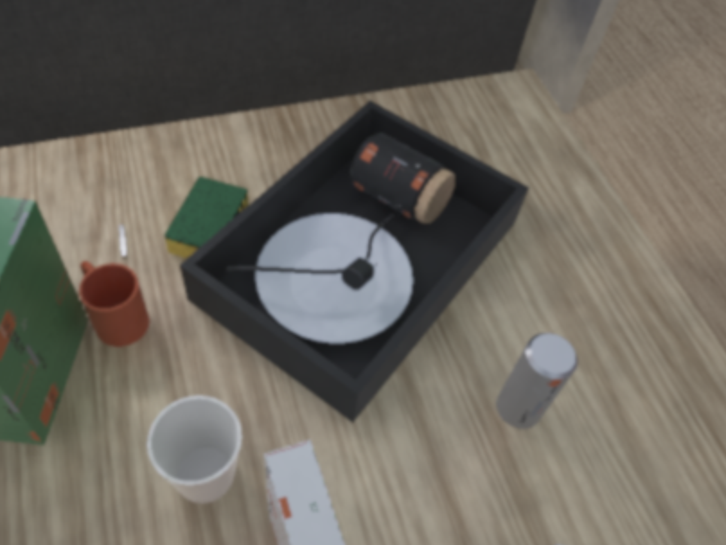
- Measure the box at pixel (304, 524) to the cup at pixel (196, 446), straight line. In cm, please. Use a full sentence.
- The segment joining the box at pixel (304, 524) and the cup at pixel (196, 446) has a length of 24.2 centimetres.
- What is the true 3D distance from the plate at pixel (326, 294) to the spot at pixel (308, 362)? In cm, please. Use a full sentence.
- The estimated distance from the spot at pixel (308, 362) to the plate at pixel (326, 294) is 14.3 centimetres.
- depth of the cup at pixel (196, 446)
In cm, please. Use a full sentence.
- The photo places the cup at pixel (196, 446) at a depth of 75.1 centimetres.
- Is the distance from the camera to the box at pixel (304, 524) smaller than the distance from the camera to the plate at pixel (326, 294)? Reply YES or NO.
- YES
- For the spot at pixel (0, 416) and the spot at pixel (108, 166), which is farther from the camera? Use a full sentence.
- Looking at the spot at pixel (0, 416) and the spot at pixel (108, 166), the one further back is the spot at pixel (108, 166).
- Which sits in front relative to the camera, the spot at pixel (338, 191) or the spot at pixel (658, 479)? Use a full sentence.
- Between the spot at pixel (338, 191) and the spot at pixel (658, 479), the one that comes first in depth is the spot at pixel (658, 479).
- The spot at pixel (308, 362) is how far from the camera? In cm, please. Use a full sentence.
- By my estimate, the spot at pixel (308, 362) is 75.7 centimetres from the camera.
